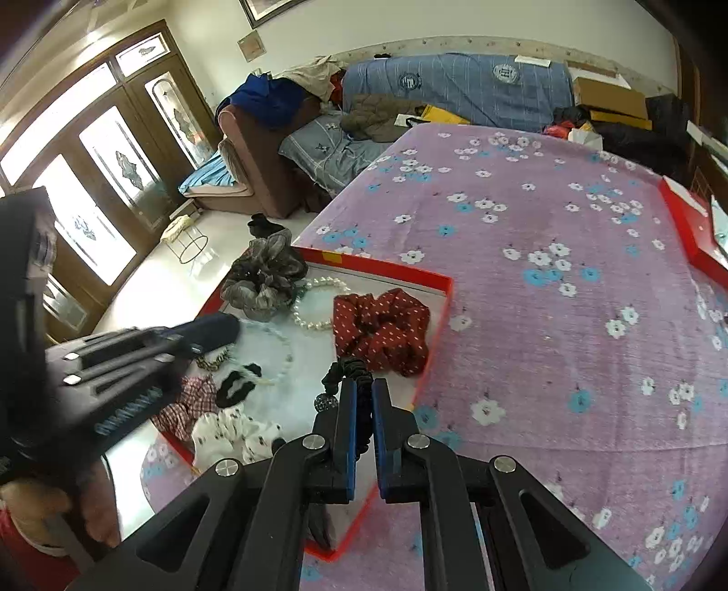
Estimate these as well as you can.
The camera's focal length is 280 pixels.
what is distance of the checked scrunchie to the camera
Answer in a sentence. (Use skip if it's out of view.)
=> The camera is 23.8 cm from the checked scrunchie.
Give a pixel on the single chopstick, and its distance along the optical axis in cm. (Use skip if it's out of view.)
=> skip
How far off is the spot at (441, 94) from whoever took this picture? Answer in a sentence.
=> The camera is 114.9 cm from the spot at (441, 94).
